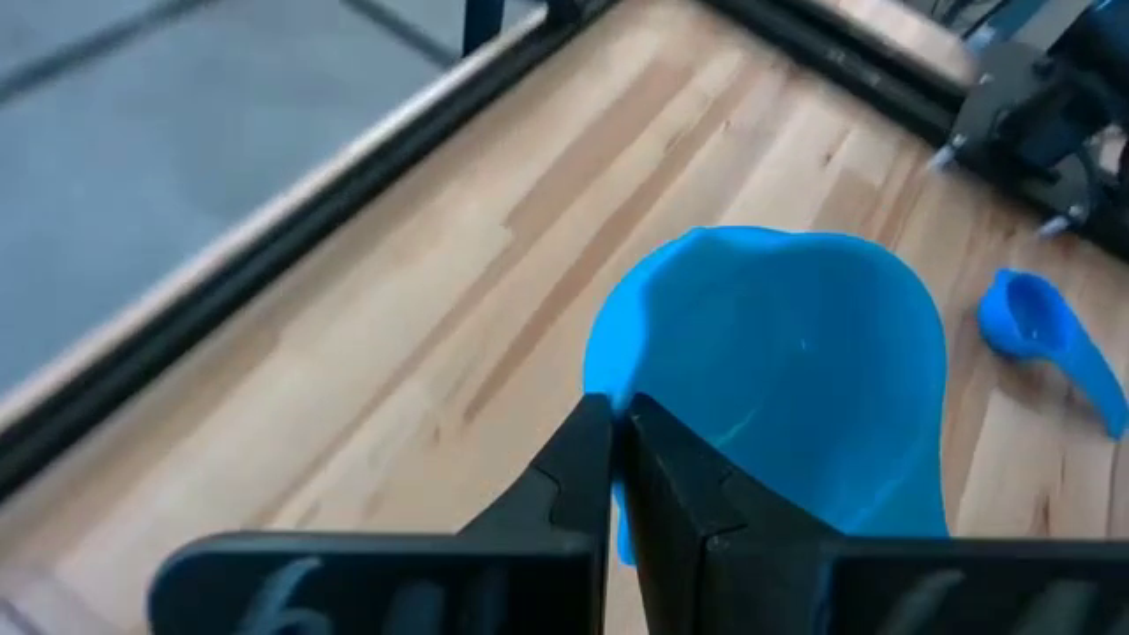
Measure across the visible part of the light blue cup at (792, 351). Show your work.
Physical size: about 7.7 cm
Endpoints: (636, 266), (939, 431)
Apparent size = sqrt((939 - 636)^2 + (431 - 266)^2) = 345 px
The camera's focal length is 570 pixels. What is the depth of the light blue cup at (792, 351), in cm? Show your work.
Distance from the camera = focal length * physical size / apparent size = 570 * 7.7 / 345 = 12.7 cm
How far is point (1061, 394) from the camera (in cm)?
40.7
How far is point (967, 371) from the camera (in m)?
0.40
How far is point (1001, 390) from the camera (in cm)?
39.9
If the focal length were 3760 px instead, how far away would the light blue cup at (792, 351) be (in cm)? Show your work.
Distance from the camera = focal length * physical size / apparent size = 3760 * 7.7 / 345 = 83.9 cm
